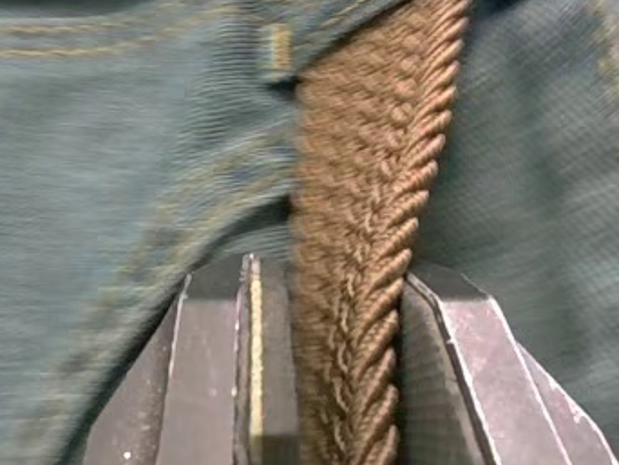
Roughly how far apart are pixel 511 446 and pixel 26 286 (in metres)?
0.08

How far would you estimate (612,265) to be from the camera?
0.09 metres

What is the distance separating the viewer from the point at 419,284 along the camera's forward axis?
77 mm

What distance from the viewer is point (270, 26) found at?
0.394 ft

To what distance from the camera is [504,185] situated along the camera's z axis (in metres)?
0.10

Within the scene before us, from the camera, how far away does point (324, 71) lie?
105mm

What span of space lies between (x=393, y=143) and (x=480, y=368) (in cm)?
3.4

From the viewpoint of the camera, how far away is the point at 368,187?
0.295 ft

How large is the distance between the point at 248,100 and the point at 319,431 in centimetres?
5.8

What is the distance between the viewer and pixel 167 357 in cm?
6.9

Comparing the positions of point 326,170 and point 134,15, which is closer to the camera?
point 326,170

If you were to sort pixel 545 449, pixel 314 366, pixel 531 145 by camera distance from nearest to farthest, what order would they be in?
pixel 545 449
pixel 314 366
pixel 531 145

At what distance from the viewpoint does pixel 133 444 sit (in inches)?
2.44

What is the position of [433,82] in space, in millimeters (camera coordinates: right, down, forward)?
(16, -19, 93)

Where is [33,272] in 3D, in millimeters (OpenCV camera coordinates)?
(-42, 6, 107)

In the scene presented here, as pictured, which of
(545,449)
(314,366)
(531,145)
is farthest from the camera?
(531,145)

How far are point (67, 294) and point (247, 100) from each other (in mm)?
42

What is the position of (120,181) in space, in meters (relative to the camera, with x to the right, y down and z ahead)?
(-0.030, -0.008, 0.113)

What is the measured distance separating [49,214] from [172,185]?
0.02 meters

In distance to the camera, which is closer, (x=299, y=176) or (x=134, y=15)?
(x=299, y=176)

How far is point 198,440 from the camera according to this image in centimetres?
6.1

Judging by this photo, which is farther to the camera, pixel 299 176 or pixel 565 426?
pixel 299 176

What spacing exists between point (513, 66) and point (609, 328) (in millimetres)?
41
